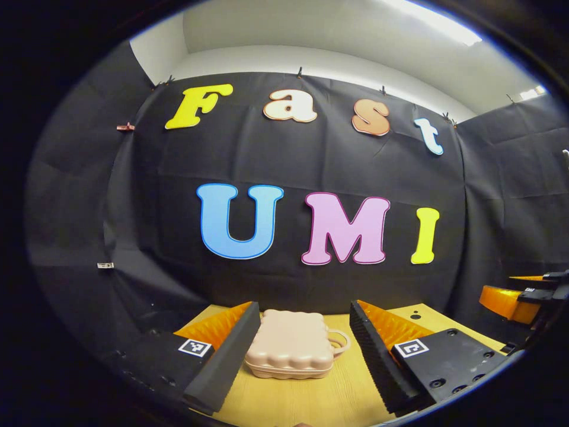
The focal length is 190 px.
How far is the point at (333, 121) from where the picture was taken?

Around 757 millimetres.

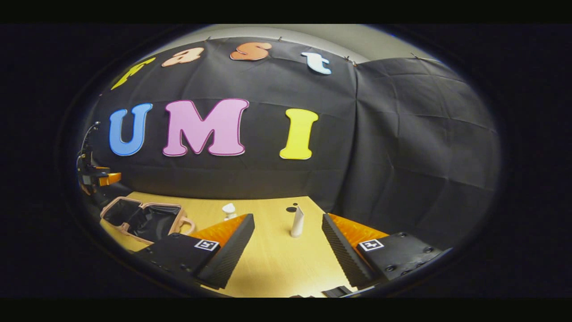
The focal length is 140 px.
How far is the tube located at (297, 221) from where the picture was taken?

Around 388 millimetres.

